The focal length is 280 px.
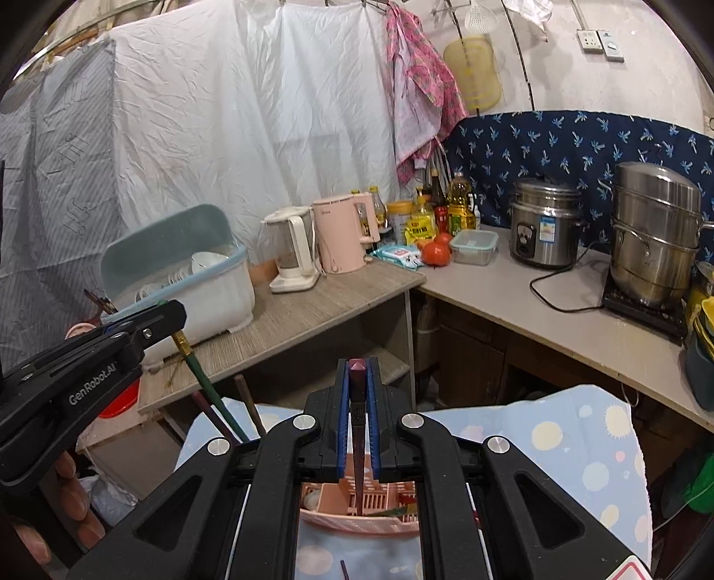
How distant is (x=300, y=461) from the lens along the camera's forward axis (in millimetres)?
65

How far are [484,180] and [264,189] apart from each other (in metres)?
0.924

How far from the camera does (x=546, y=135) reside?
70.2 cm

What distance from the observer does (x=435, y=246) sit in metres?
0.844

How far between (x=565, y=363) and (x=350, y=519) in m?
0.587

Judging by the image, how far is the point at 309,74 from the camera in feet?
2.452

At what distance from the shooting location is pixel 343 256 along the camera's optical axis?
842 mm

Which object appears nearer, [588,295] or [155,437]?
[155,437]

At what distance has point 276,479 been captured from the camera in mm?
51

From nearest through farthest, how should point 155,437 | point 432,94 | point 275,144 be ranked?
point 155,437, point 275,144, point 432,94

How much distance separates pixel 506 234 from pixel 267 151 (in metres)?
0.983

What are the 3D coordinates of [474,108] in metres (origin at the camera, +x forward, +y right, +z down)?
(0.968, 0.533, -0.885)

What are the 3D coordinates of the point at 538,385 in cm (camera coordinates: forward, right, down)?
(71.4, 57.0, 27.0)

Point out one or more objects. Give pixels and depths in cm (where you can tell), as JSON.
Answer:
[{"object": "blue dotted cloth", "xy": [558, 446], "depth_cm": 27.9}, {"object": "loose chopstick", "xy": [344, 570]}, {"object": "pink basket", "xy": [357, 522], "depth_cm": 19.6}, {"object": "dark red-brown chopstick", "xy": [358, 446]}, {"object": "green chopstick", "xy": [209, 393]}]

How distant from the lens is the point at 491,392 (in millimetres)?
842

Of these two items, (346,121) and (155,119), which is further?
(346,121)

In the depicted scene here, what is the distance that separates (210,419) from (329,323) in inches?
17.32

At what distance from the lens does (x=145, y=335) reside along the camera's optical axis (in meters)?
0.106
